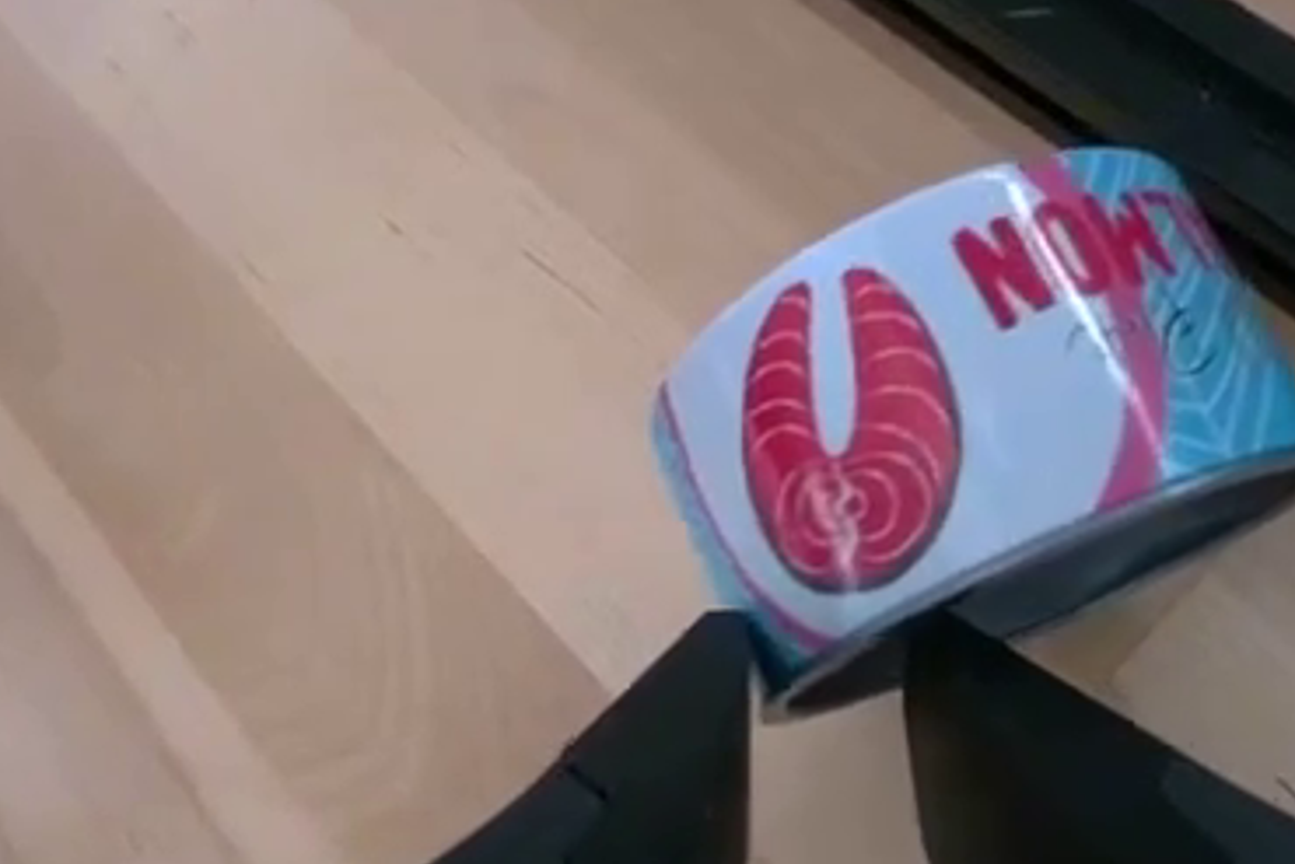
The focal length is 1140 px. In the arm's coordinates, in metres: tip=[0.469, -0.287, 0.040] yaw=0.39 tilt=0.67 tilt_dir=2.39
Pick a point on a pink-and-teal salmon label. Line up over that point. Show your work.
Pink-and-teal salmon label: pixel (1002, 425)
Where the gripper would land: (847, 672)
Offset right in the image ≈ 0.017 m
Offset up in the image ≈ 0.017 m
Image right, in the arm's axes = (cos(yaw), sin(yaw)) = (cos(0.39), sin(0.39)) = (0.925, 0.380)
Image up, in the arm's axes = (-sin(yaw), cos(yaw)) = (-0.380, 0.925)
Move = offset right × image right + offset up × image up = 0.017 × (0.925, 0.380) + 0.017 × (-0.380, 0.925) = (0.009, 0.022) m
New position = tip + move = (0.469, -0.287) + (0.009, 0.022) = (0.478, -0.265) m
Length of the move = √(0.009² + 0.022²) = 0.024 m
Lined up before the move (within 0.02 m)? 0.024 ≥ 0.02, so no
